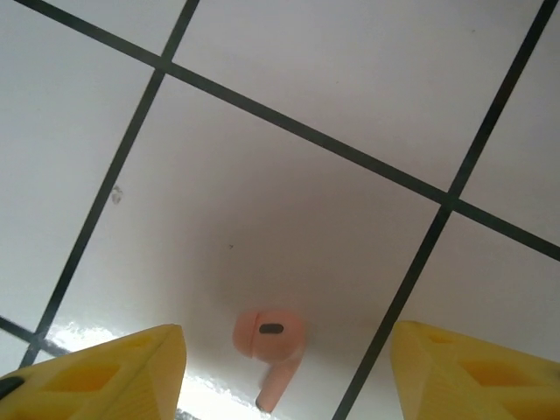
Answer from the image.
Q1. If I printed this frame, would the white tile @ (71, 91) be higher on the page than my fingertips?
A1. Yes.

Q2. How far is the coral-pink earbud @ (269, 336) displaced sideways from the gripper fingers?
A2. That's 5 millimetres left.

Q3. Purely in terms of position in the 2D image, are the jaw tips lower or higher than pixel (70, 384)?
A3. In the 2D image, the jaw tips appear higher than pixel (70, 384).

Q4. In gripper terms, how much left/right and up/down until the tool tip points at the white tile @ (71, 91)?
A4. Just 70 millimetres left and 58 millimetres up.

